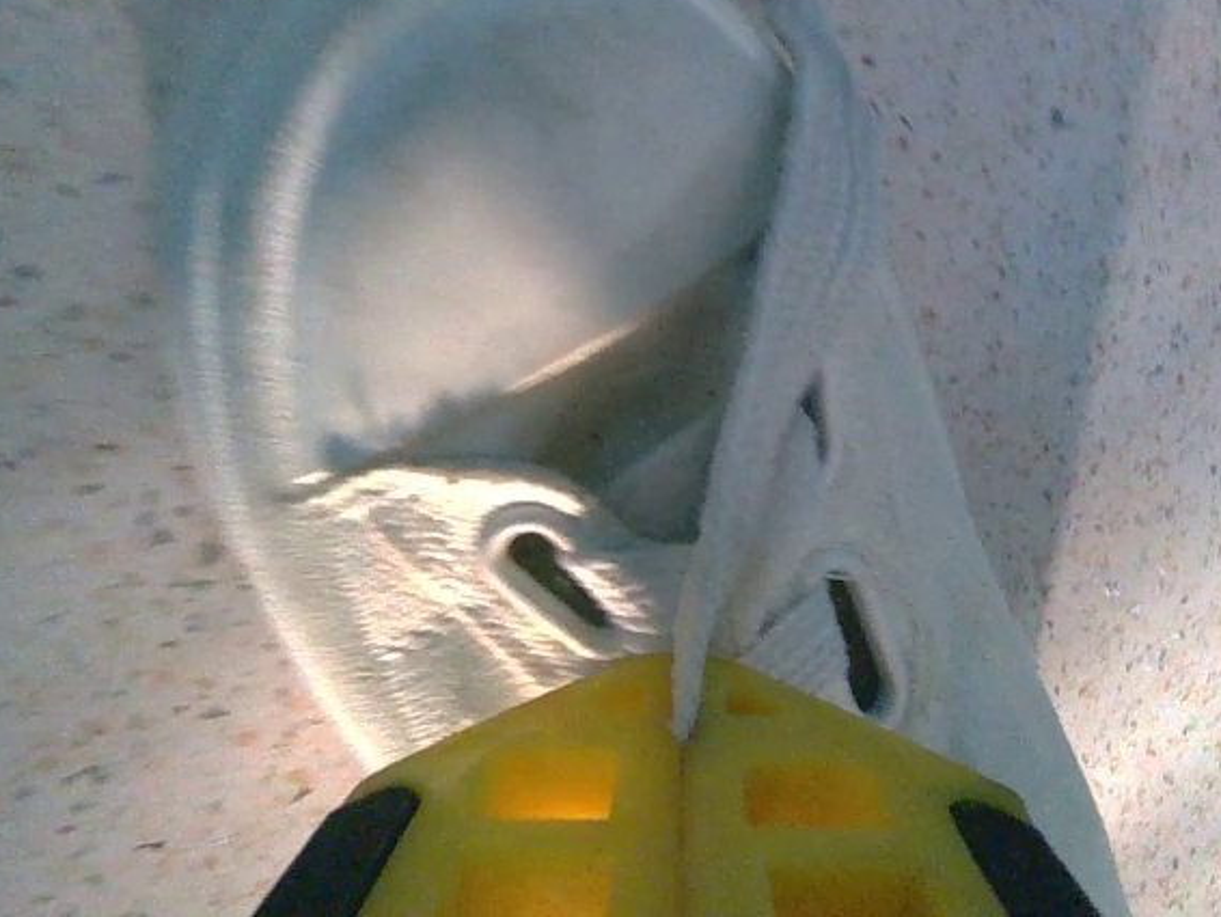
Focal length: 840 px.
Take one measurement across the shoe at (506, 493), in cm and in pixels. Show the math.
Actual span ≈ 12.3 cm
Opposite edges: (254, 576), (920, 358)
Span in the image = √((920 - 254)² + (576 - 358)²) = 701 px
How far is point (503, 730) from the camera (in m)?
0.073
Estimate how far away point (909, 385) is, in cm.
16.4
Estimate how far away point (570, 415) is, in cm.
12.8
